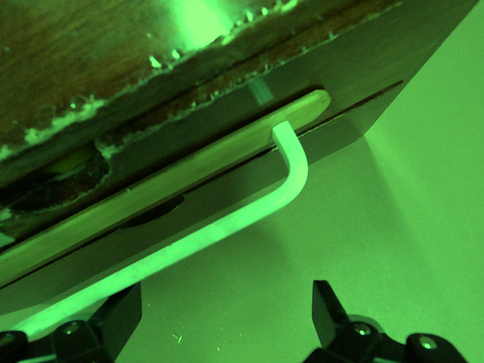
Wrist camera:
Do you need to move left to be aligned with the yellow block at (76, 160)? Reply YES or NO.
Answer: YES
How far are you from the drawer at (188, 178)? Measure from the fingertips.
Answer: ~3.0 in
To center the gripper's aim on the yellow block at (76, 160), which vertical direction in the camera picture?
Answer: up
